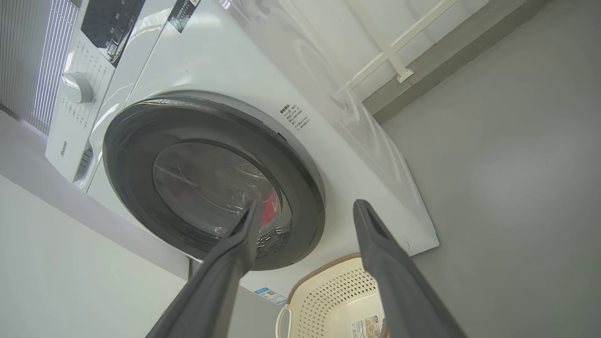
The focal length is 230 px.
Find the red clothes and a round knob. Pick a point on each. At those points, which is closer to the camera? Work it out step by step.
Red clothes: at (269, 212), depth ≈ 59.0 cm
Round knob: at (77, 87), depth ≈ 39.5 cm
Comparison: 39.5 < 59.0
Closer to the camera: round knob
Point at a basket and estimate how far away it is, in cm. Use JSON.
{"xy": [328, 290], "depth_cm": 65.7}
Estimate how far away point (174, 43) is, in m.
0.35
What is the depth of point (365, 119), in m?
0.69
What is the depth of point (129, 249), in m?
1.65
